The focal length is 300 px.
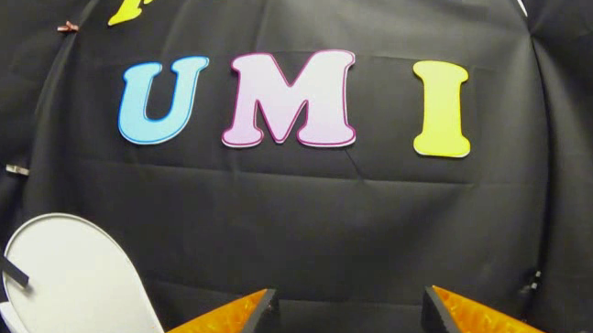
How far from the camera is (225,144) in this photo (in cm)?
80.9

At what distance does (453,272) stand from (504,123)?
59.6 cm

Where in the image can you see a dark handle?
(4,261)

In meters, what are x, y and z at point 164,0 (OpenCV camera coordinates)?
(-0.579, -0.764, 0.962)

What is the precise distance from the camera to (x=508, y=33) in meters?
0.865

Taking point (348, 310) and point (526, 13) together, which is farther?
point (526, 13)

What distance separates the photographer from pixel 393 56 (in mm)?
870

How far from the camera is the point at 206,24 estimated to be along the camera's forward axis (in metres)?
0.910

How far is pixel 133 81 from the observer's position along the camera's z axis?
89.6cm

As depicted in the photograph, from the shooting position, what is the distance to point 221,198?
2.555ft

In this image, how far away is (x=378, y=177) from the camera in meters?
0.799

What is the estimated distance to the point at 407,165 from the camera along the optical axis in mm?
808

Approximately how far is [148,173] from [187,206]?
179 millimetres

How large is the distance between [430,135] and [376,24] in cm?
48.0

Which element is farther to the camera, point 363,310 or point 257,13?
point 257,13

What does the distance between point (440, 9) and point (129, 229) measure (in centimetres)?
137.4

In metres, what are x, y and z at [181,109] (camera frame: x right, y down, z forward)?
(-0.349, -0.194, 0.845)
